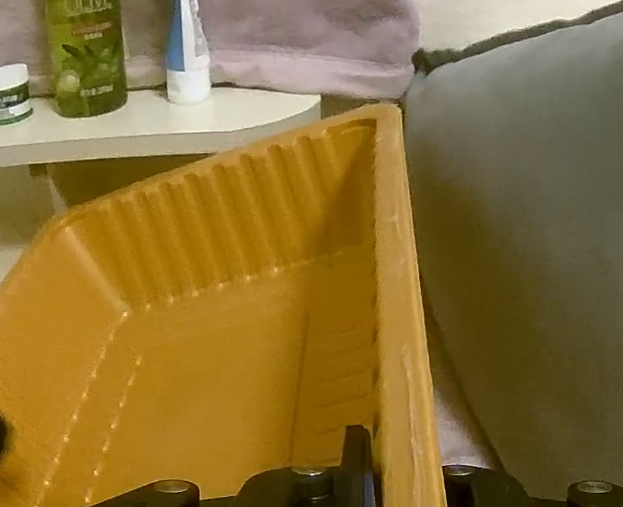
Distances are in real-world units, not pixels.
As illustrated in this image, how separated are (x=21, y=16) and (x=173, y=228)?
201 millimetres

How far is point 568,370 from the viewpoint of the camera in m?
0.211

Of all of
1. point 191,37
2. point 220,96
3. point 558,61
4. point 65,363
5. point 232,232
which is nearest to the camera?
point 558,61

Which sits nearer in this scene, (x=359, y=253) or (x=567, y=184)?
(x=567, y=184)

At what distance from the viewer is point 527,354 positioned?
23.1cm

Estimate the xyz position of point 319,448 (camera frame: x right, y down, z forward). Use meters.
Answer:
(0.002, 0.063, 0.199)

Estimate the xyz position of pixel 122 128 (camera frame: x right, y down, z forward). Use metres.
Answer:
(-0.107, -0.071, 0.343)

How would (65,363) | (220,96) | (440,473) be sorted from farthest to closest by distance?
1. (220,96)
2. (65,363)
3. (440,473)

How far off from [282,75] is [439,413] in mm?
225

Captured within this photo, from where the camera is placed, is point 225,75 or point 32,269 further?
point 225,75

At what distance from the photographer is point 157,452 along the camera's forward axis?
226mm

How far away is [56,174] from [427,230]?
0.215 meters

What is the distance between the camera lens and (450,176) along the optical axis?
0.962 feet

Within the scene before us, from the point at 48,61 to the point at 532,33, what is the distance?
30.1cm

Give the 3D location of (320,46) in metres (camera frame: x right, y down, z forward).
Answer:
(0.004, -0.130, 0.384)

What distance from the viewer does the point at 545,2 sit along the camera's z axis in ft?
1.350

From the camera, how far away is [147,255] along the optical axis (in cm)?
31.0

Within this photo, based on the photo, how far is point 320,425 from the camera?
20.8 cm

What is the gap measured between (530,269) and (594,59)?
0.089 meters

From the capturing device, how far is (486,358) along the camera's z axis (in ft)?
0.846

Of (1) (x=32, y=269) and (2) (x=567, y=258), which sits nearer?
(2) (x=567, y=258)

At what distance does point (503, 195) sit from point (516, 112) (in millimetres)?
37

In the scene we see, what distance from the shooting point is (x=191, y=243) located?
0.305 meters
